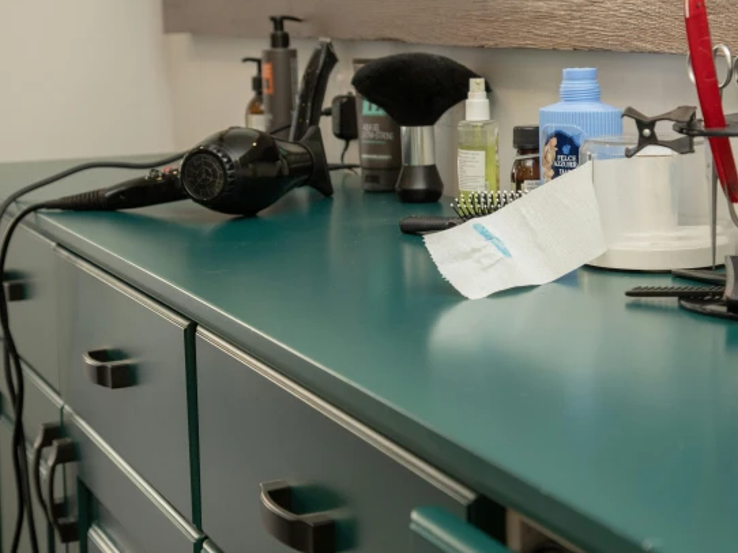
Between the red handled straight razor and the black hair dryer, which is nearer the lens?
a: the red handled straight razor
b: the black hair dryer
a: the red handled straight razor
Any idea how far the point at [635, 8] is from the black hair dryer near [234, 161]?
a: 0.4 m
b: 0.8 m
a: 0.4 m
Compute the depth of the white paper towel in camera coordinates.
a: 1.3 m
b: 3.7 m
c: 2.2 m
a: 1.3 m
